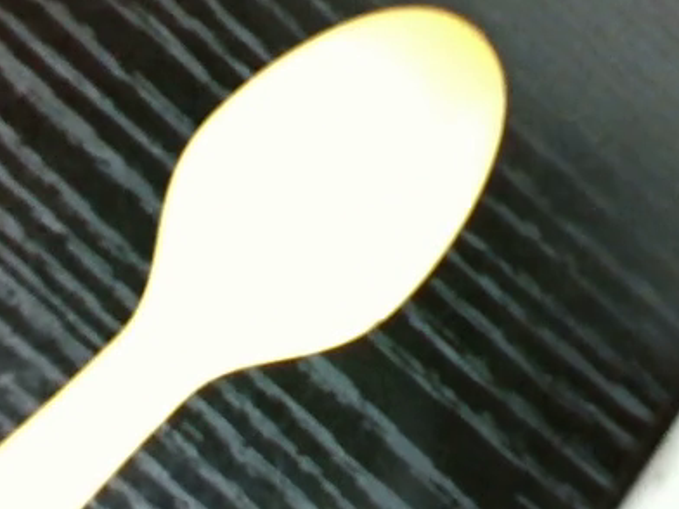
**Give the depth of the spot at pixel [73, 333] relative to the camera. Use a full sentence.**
Along the camera's viewing axis, the spot at pixel [73, 333] is 0.151 m out.

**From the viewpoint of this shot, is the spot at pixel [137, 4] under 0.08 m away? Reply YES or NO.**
NO

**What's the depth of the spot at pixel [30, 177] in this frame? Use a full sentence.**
The distance between the lens and the spot at pixel [30, 177] is 0.150 m.

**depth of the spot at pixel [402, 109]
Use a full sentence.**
From the lens, the spot at pixel [402, 109] is about 0.145 m away.

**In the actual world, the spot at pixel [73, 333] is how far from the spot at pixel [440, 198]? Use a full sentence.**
The vector from the spot at pixel [73, 333] to the spot at pixel [440, 198] has a length of 0.056 m.

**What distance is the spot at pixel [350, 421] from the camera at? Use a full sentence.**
In this image, the depth of the spot at pixel [350, 421] is roughly 0.153 m.

